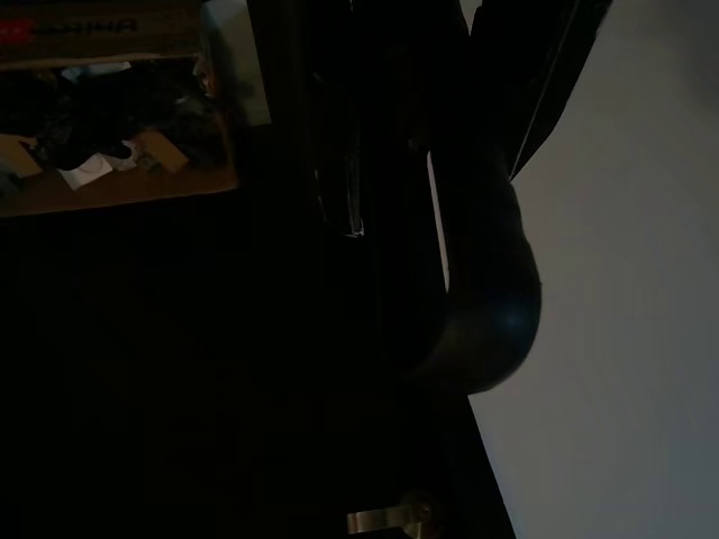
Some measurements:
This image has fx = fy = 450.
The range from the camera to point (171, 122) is 778 millimetres.
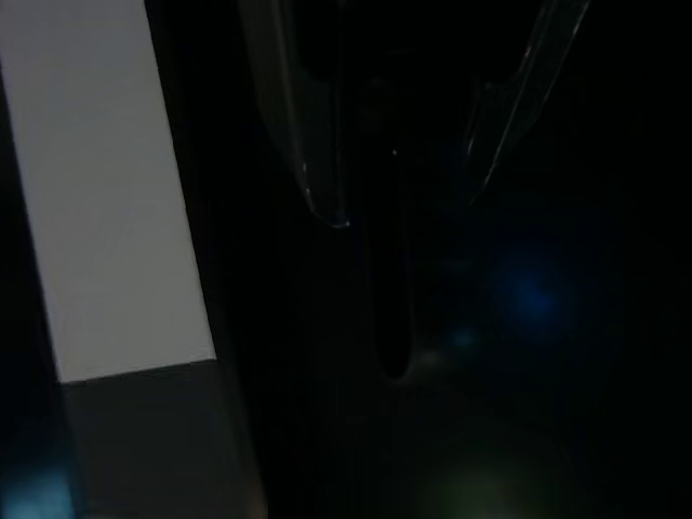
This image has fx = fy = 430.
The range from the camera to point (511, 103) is 66 millimetres.
